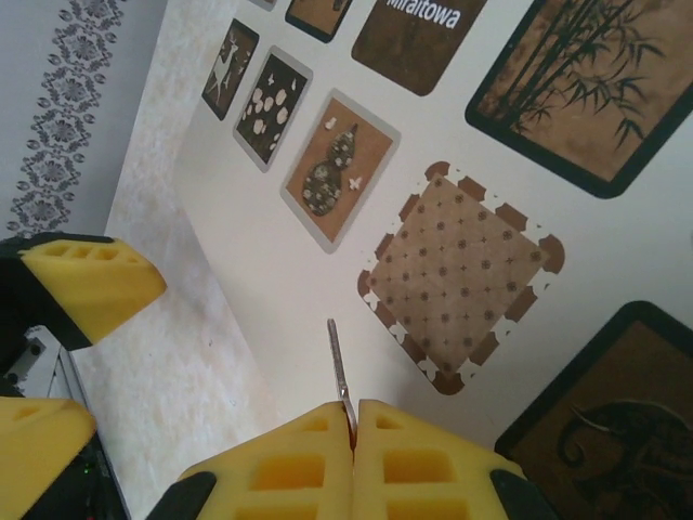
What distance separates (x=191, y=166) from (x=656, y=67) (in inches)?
7.28

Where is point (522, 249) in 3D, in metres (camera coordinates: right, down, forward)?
(0.033, -0.003, 0.080)

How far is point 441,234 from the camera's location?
0.094m

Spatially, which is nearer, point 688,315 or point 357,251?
point 688,315

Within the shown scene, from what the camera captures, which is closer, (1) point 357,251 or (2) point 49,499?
(1) point 357,251

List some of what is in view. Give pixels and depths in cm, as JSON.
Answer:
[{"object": "thin silvery metal key", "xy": [339, 363], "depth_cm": 10.6}]

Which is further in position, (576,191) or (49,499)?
(49,499)

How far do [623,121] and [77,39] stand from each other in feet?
2.368

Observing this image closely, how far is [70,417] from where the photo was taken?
5.29 inches

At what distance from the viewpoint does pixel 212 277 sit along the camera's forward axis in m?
0.350

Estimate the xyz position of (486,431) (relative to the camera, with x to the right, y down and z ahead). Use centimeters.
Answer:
(2.7, 3.2, 8.1)

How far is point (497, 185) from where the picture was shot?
8.6 cm

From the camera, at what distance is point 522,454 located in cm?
7.5

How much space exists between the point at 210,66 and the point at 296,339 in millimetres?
393

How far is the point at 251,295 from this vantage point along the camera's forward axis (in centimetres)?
14.8

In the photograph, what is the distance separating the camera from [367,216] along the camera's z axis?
112 millimetres

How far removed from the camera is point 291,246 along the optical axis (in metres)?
0.135

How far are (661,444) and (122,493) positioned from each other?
481mm
